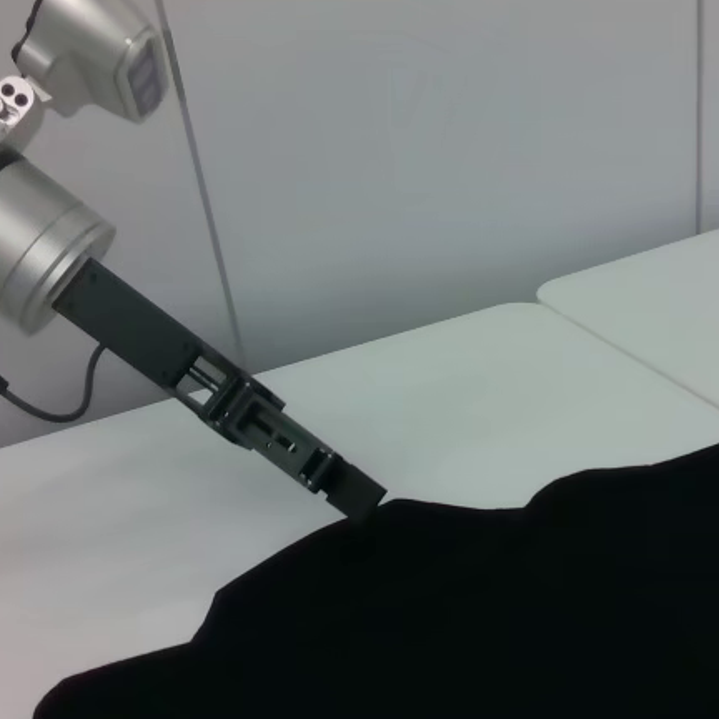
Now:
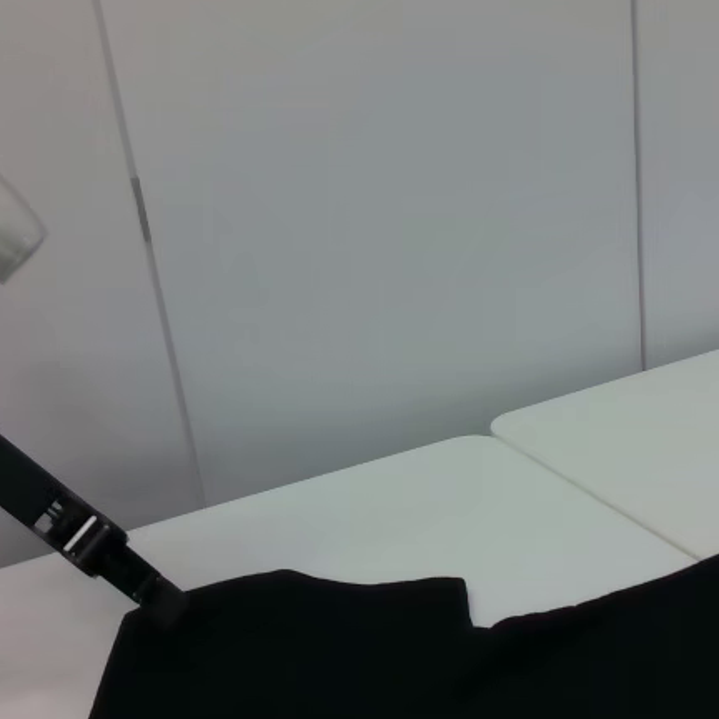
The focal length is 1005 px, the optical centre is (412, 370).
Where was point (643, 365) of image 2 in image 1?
[697, 227]
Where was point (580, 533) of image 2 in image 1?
[629, 399]
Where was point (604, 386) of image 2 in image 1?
[657, 250]
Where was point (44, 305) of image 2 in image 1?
[78, 165]
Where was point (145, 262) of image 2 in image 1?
[180, 119]
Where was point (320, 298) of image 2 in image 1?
[361, 158]
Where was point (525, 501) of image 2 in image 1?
[573, 368]
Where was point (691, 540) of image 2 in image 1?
out of view
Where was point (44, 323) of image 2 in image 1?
[79, 184]
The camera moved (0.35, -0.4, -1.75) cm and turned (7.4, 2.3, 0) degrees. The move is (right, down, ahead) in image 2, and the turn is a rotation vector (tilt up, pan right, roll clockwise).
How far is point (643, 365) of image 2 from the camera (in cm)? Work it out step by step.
Match in image 1: (697, 227)
Lens distortion: small
With the camera's turn undone = (697, 227) rotated by (-7.4, -2.3, 0) degrees = (651, 359)
Disparity in x = 651 - 643 = 8 px, too small to triangulate
Depth by eye ≈ 89.2 cm
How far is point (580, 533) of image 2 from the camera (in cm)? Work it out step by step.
Match in image 1: (629, 399)
Lens distortion: small
With the camera's turn undone = (629, 399) rotated by (-7.4, -2.3, 0) degrees = (589, 529)
Disparity in x = 589 - 580 = 9 px, too small to triangulate
Depth by eye ≈ 61.5 cm
